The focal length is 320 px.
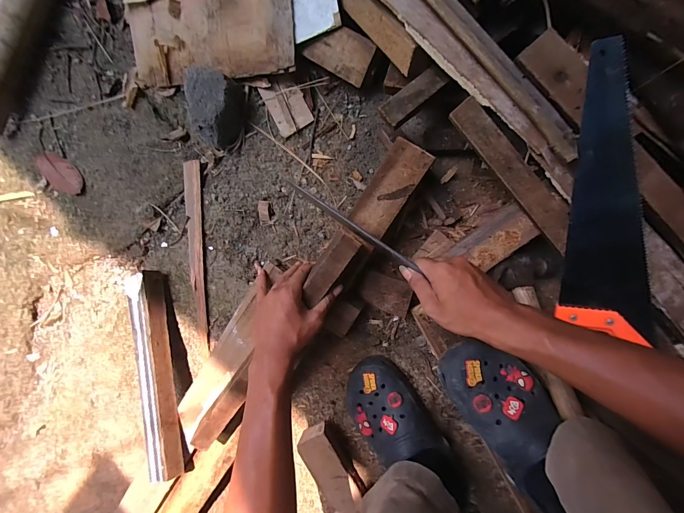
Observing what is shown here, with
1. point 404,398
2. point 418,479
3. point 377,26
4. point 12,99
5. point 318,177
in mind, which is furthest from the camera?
point 12,99

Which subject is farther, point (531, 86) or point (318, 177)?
point (318, 177)

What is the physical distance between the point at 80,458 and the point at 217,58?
80.5cm

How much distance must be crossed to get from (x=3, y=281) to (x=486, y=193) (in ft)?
3.177

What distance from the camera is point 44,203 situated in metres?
0.664

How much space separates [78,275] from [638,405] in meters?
0.886

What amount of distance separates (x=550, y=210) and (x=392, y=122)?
9.04 inches

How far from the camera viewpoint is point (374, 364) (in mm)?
503

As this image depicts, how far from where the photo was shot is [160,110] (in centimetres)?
62.1

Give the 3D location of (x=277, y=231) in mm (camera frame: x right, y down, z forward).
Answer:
(-119, -47, 586)

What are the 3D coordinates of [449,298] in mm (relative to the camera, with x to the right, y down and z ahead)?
(116, 45, 346)

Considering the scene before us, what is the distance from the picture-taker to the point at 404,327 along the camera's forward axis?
0.550 meters

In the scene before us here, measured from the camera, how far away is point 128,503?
56.5 centimetres

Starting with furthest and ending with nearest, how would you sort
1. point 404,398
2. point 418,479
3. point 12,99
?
point 12,99, point 404,398, point 418,479

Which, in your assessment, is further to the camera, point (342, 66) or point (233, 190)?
point (233, 190)

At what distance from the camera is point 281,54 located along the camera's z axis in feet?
1.686

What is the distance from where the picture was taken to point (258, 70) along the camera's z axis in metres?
0.535

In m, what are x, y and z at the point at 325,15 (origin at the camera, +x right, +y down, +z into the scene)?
(-0.025, -0.361, 0.478)

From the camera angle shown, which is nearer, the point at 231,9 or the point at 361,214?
the point at 361,214

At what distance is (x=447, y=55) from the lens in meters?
0.394

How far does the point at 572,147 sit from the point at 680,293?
0.243m

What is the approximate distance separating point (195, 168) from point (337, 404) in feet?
1.644

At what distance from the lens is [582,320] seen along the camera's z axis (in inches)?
16.40
